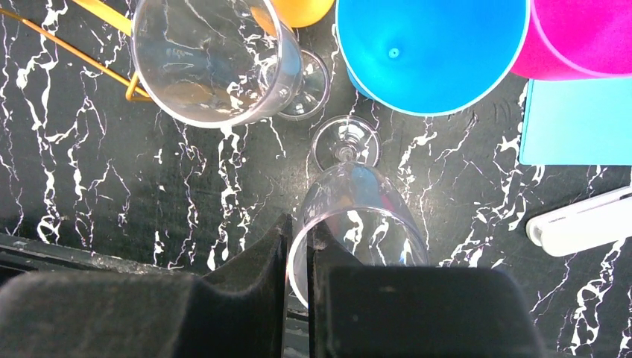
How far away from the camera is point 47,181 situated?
0.358 m

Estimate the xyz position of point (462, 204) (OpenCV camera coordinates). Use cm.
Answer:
(14.8, 2.3, 32.7)

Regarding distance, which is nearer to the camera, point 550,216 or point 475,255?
point 550,216

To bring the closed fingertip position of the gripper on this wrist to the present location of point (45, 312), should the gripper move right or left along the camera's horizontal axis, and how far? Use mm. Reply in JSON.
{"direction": "left", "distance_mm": 18}

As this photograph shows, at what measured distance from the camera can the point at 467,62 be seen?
17.6cm

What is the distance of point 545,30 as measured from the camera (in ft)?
0.728

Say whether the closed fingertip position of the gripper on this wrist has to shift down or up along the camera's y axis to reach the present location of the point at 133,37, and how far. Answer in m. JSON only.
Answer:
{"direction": "up", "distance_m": 0.066}

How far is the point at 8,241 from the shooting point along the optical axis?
0.382 meters

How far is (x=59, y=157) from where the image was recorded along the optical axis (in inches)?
13.79

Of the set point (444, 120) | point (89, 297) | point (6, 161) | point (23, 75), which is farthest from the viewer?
point (6, 161)

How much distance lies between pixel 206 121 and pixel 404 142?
238mm

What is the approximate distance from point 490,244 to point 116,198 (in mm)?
407

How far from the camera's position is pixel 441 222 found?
33.3cm

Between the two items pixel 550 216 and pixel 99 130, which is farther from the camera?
pixel 99 130

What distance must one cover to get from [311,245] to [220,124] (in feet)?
0.176

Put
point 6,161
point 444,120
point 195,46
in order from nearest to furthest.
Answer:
point 195,46 → point 444,120 → point 6,161

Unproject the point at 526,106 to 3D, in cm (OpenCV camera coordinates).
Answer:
(19.6, -7.1, 29.8)

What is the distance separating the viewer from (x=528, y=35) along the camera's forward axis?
14.4 cm

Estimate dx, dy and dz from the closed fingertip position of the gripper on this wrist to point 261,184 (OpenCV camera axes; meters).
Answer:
(-0.049, -0.015, 0.190)

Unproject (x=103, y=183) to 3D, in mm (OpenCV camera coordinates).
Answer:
(-234, 1, 353)

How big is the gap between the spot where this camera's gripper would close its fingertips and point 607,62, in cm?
18.4

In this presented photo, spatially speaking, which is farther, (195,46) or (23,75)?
(23,75)

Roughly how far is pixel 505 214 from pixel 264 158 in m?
0.252

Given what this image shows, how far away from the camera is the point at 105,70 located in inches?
12.61

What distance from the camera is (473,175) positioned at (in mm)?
319

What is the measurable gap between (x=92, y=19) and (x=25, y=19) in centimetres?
6.8

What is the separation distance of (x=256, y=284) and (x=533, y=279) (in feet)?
1.229
